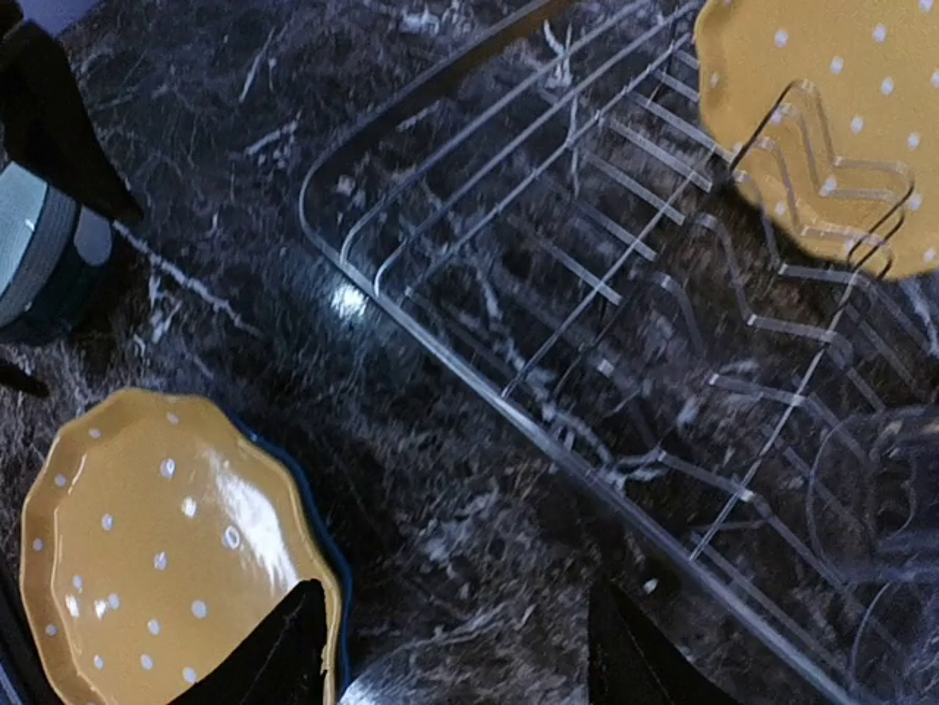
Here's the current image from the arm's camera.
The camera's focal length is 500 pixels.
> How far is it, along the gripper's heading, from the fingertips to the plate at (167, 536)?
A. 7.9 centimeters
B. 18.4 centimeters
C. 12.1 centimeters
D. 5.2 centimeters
A
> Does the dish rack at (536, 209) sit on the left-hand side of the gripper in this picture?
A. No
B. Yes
A
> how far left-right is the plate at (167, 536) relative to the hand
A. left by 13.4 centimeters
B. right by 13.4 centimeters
A
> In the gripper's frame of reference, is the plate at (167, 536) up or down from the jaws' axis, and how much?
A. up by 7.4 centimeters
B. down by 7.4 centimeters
B
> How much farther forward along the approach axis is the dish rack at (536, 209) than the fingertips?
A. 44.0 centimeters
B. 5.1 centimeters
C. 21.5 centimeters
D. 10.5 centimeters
C
